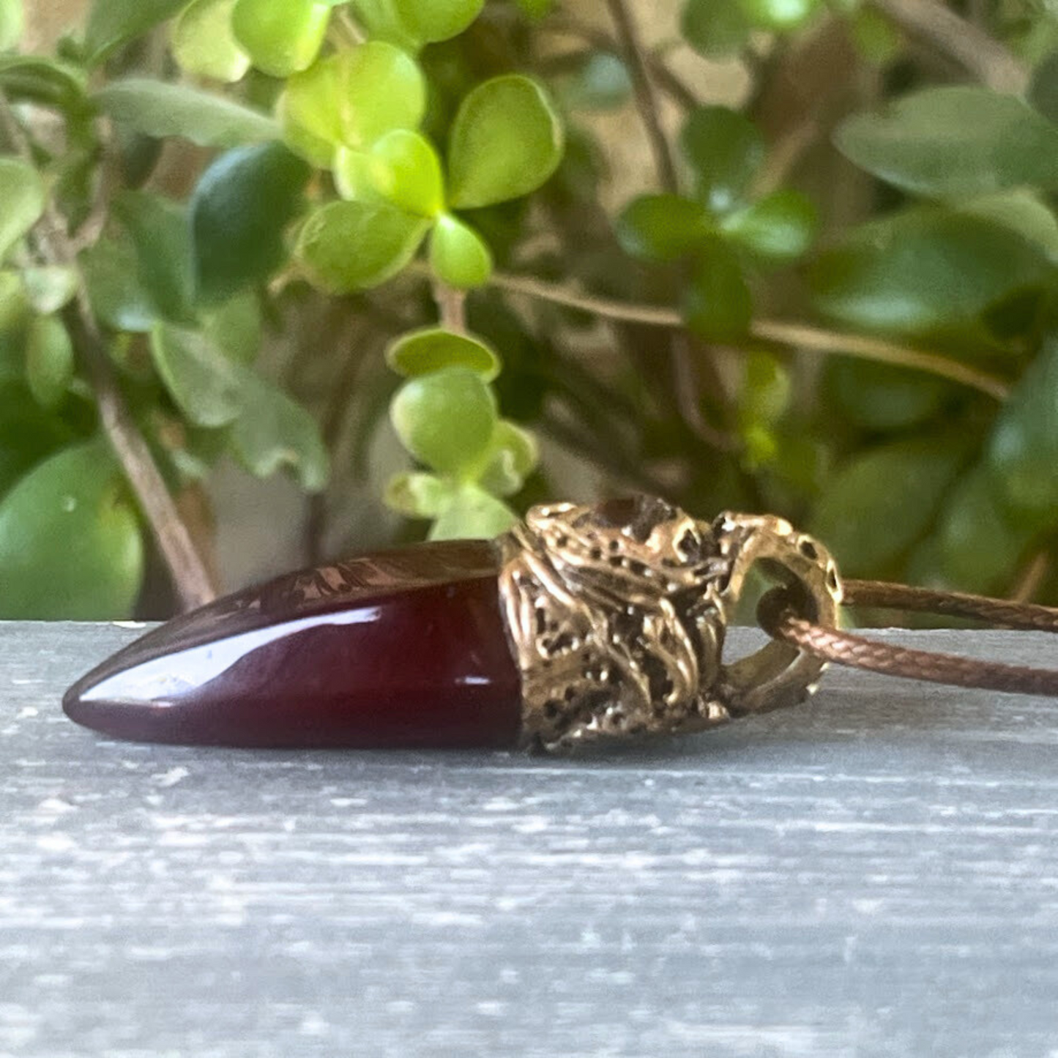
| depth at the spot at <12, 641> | 5.4 inches |
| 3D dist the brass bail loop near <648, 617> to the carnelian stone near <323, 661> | 0.8 inches |
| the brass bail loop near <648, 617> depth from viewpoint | 4.4 inches |
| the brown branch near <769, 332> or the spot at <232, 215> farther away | The brown branch near <769, 332> |
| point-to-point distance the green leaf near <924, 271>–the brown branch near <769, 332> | 1.0 inches |
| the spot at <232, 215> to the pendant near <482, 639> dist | 1.8 inches |
